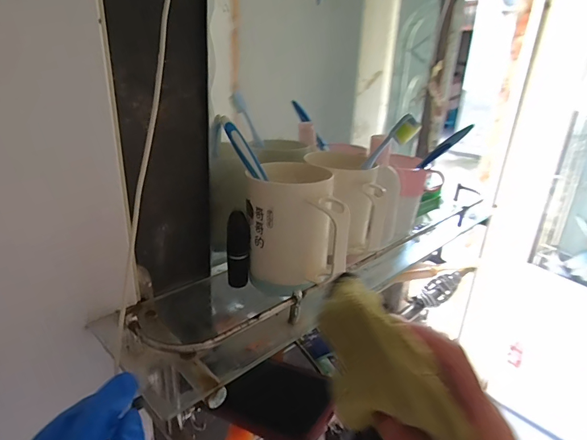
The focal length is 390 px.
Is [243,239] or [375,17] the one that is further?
[375,17]

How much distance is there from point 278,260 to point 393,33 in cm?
108.7

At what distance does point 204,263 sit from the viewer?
0.391m

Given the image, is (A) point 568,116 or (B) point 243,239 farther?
(A) point 568,116

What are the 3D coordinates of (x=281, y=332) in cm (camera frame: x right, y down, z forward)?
(-0.9, 9.2, 31.9)

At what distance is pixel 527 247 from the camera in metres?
1.114

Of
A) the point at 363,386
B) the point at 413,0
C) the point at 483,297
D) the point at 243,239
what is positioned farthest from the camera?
the point at 483,297

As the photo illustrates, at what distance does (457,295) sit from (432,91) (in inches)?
34.98

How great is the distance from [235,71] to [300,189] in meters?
1.893

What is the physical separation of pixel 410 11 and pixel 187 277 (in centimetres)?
110.2

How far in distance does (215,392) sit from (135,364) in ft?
0.209

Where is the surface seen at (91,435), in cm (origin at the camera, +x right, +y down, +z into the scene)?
(-9.9, 10.6, 19.4)

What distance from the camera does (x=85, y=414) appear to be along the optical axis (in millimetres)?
204

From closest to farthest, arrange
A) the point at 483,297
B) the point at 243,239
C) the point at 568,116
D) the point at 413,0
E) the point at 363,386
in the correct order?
the point at 363,386, the point at 243,239, the point at 568,116, the point at 413,0, the point at 483,297

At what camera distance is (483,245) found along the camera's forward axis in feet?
4.043

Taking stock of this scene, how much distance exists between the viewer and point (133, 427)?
208mm

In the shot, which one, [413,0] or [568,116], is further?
[413,0]

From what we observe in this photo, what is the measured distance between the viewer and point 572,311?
1066 mm

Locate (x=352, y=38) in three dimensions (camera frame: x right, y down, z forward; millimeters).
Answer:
(214, -653, 1414)

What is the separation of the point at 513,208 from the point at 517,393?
0.576 m

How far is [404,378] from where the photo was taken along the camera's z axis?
191 mm

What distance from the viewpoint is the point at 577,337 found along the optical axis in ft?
3.514

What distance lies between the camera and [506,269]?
3.865 feet
